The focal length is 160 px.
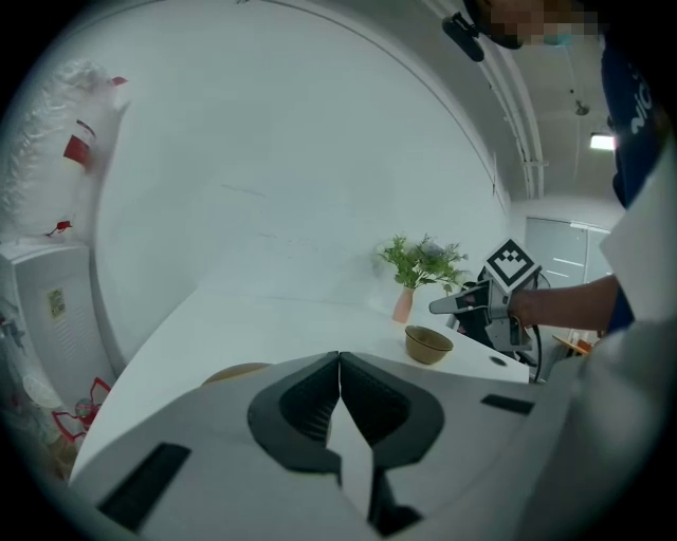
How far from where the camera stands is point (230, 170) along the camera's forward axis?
358 mm

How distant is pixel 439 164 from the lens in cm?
74.8

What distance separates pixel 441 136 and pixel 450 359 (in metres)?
1.216

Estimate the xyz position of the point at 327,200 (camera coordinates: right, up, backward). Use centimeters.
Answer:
(-3.8, 24.0, -50.8)

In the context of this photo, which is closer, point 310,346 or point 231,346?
point 231,346

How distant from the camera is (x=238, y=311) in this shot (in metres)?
0.346

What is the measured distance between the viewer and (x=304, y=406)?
0.210 feet

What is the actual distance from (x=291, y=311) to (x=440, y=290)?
0.959 meters

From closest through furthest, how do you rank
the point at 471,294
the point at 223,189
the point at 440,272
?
the point at 471,294
the point at 223,189
the point at 440,272

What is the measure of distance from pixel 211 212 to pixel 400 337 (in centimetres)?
64.9

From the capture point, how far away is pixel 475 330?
0.728ft

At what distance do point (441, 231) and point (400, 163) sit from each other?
475mm

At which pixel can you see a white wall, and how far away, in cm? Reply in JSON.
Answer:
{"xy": [266, 157], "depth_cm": 39.4}

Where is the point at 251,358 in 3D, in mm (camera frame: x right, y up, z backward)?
(-139, -139, -217)

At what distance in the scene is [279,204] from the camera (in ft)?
1.458

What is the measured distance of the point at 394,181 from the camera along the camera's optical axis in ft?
2.024

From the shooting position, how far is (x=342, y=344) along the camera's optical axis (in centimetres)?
33.0

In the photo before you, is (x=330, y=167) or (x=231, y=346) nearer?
(x=231, y=346)
